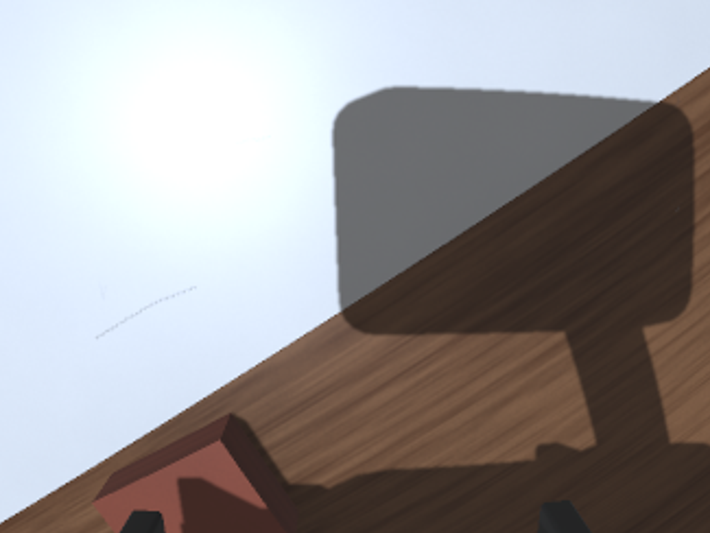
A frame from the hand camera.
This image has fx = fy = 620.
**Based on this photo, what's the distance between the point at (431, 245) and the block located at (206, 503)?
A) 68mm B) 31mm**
A) 68mm

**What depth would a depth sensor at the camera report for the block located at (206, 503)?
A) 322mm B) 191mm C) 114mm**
C) 114mm

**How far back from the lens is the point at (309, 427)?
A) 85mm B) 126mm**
B) 126mm

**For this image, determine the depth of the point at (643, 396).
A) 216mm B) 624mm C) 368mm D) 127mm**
D) 127mm

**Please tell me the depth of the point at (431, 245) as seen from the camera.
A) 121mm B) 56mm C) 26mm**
A) 121mm

